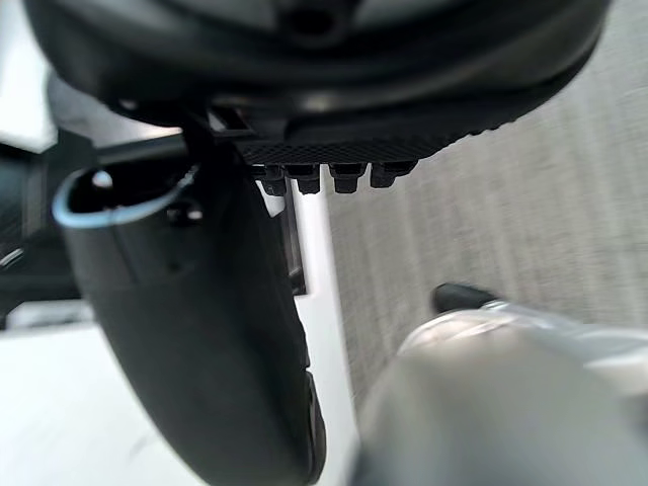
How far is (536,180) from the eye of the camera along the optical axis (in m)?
0.547

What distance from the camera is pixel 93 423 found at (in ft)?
0.819

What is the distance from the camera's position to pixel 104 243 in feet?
0.139

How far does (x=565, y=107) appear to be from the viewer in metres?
0.533

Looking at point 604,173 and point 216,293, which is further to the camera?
point 604,173

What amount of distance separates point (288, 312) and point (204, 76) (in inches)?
1.79

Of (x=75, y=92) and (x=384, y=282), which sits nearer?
(x=75, y=92)

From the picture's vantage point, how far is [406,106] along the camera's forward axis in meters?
0.051

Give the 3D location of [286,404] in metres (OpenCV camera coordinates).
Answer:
(-0.009, 0.033, 0.064)

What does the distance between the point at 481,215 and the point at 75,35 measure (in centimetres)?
63.2

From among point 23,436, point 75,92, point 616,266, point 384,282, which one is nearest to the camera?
point 23,436

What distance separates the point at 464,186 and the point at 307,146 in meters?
0.613

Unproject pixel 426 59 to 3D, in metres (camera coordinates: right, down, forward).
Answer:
(0.014, -0.027, 0.044)

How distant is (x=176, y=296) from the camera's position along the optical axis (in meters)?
0.048

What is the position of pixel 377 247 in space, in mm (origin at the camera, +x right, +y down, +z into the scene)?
(106, 0, 681)

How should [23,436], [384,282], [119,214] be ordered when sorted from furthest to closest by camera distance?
1. [384,282]
2. [23,436]
3. [119,214]

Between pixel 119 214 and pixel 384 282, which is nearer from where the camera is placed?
pixel 119 214

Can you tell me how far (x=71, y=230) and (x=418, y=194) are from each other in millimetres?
652

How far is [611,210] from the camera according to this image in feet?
1.631

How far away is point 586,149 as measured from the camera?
1.694ft

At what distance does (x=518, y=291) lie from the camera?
547mm

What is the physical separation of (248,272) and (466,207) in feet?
2.024

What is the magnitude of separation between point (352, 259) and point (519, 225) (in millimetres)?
335
